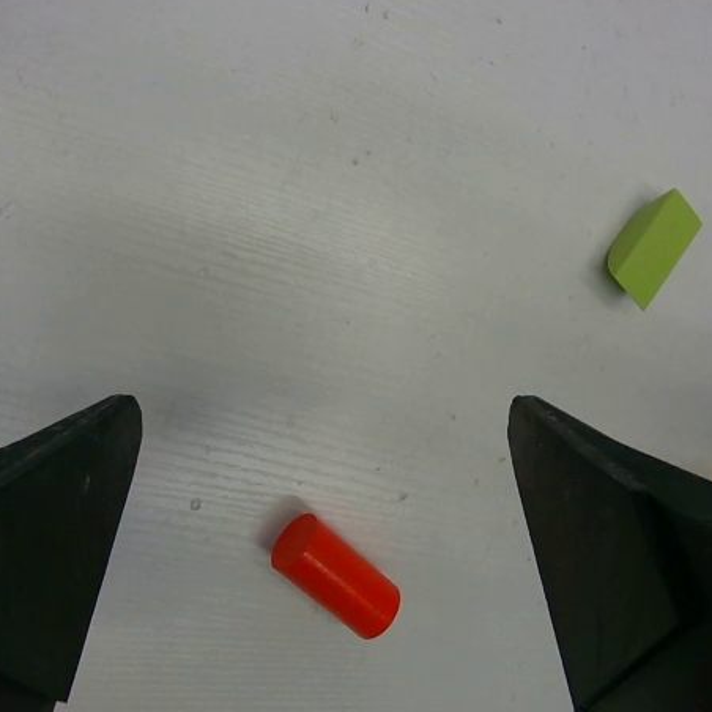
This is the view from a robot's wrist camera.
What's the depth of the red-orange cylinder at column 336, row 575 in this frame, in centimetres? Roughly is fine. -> Depth: 23 centimetres.
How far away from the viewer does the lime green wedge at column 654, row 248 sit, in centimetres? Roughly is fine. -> I'd say 27 centimetres.
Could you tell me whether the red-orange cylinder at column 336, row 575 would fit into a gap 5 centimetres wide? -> Yes.
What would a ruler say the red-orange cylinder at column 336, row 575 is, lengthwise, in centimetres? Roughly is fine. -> 6 centimetres.
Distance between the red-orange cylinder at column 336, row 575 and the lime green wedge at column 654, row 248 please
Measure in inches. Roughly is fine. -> Best guess: 8 inches.
